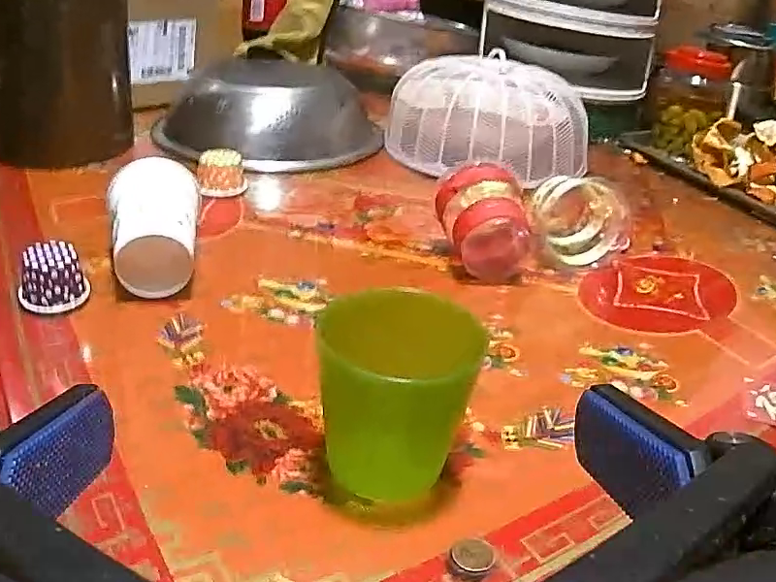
> With depth measured from the camera, does `depth(the red cup at 484,218) < depth(the coin at 471,558)` hold?
A) yes
B) no
B
> Subtracting the camera distance of the brown jug from that of the green plastic cup at 399,403, is the result negative or positive?
A) negative
B) positive
A
> Suppose the coin at 471,558 is pushed on its left side, camera view. Does it slide toward the brown jug?
A) yes
B) no
B
> Making a collage where they overlap and the real depth order is kept, which of the green plastic cup at 399,403 or the white paper cup at 151,238 goes in front?
A) the green plastic cup
B) the white paper cup
A
> If you number the objects in this photo along a horizontal line so that the brown jug gets a smaller number than the red cup at 484,218, do you start counting from the right or left?
A) left
B) right
A
> Starting at the middle of the photo, does the path to the upturned metal bowl at 271,121 head towards or away from the right border?
A) towards
B) away from
B
